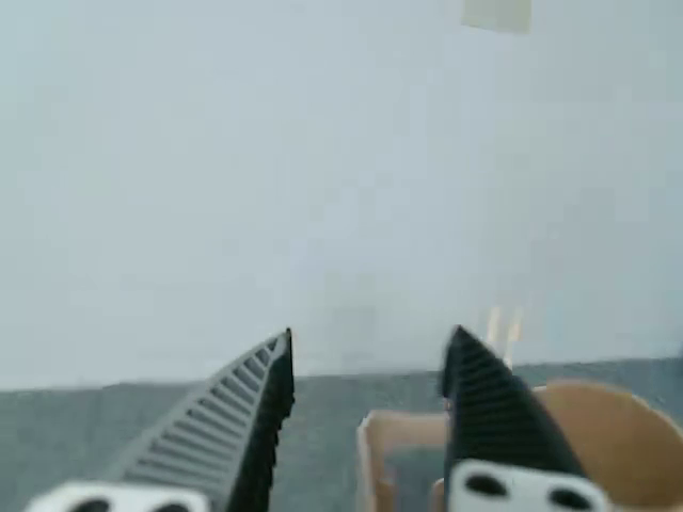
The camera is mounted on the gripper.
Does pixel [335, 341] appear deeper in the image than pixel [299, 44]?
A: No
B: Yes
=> B: Yes
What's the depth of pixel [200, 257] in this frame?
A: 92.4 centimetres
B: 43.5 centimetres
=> B: 43.5 centimetres
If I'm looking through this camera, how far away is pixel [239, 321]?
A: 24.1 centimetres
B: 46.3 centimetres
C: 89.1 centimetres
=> B: 46.3 centimetres
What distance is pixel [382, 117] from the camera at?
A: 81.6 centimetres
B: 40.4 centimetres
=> B: 40.4 centimetres
